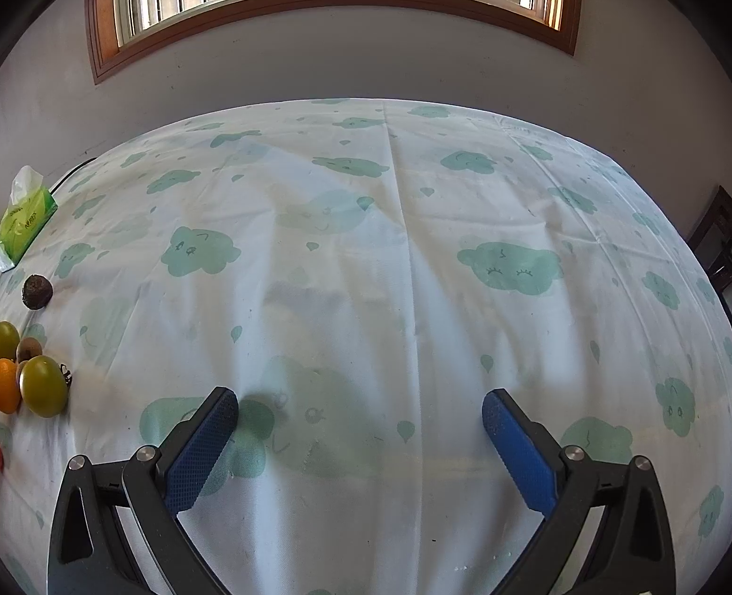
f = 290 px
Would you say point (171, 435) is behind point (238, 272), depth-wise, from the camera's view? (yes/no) No.
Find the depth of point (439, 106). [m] Roughly 0.376 m.
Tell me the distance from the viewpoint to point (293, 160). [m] Roughly 0.237 m.
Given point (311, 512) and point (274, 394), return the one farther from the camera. Point (274, 394).
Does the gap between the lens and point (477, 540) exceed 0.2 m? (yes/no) No.
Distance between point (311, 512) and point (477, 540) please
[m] Roughly 0.064 m.
